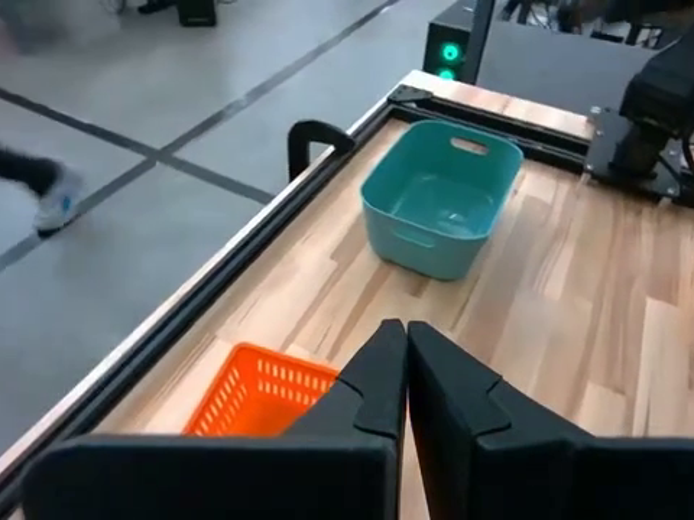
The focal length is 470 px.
**is pixel 252,96 more distant from the lens than pixel 457,159
A) No
B) Yes**
B

**Give an estimate of the distance between pixel 440,289 and pixel 457,159.
A) 0.38 m
B) 0.20 m**
B

**Distance of pixel 282,62 from the lens?
A) 3.02 m
B) 2.10 m**
A

**Say how far pixel 249,395 is from pixel 155,233.
A) 3.39 m
B) 15.24 m
C) 7.19 m
D) 1.60 m**
D

**Is the camera closer to pixel 155,233 than to pixel 440,289?
A) No
B) Yes**
A

**Where along the depth axis is pixel 133,44, counting from the camera?
A) 1.55 m
B) 0.76 m
C) 3.15 m**
C

**What depth does the camera see pixel 249,395 at?
A) 0.41 m
B) 0.89 m
C) 0.09 m
D) 0.19 m**
A

**What's the 3D distance pixel 133,44 to pixel 282,62?
A) 1.02 m
B) 0.68 m**
A

